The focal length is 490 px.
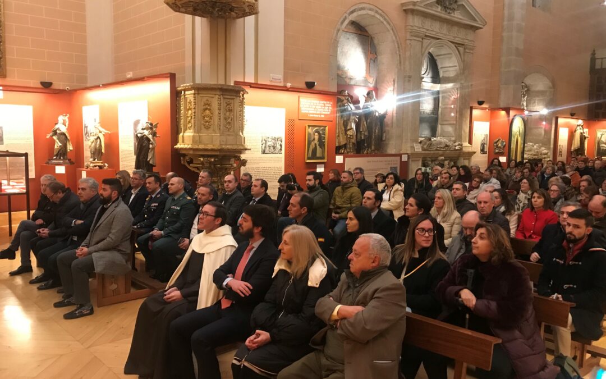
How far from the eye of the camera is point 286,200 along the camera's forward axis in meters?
8.21

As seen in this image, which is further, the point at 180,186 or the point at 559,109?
the point at 559,109

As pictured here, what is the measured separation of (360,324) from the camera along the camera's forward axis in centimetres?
293

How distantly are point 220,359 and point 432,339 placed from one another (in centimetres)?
172

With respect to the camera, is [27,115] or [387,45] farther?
[387,45]

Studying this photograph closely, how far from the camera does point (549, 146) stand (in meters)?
21.2

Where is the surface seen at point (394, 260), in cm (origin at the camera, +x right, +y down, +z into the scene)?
(77, 59, 409)

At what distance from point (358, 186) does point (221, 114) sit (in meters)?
3.00

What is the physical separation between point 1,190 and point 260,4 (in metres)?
6.65

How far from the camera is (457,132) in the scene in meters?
17.4

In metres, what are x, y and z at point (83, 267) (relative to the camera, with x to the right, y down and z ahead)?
(-2.51, 0.89, 5.60)

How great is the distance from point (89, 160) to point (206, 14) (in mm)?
5277

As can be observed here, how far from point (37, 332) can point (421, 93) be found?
1431cm

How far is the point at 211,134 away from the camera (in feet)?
31.5

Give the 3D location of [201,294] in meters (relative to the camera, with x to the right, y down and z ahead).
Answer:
(-0.88, 0.91, 4.26)

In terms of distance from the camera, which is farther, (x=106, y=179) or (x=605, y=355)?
(x=106, y=179)

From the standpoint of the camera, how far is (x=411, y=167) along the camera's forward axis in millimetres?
15250

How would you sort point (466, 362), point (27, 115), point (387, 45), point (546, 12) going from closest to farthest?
point (466, 362), point (27, 115), point (387, 45), point (546, 12)

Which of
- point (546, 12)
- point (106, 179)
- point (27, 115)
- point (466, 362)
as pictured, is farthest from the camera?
point (546, 12)

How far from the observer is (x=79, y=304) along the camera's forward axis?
5.68 m

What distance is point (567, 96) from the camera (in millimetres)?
22328

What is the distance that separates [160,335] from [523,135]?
18900mm

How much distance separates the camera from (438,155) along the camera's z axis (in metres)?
16.3
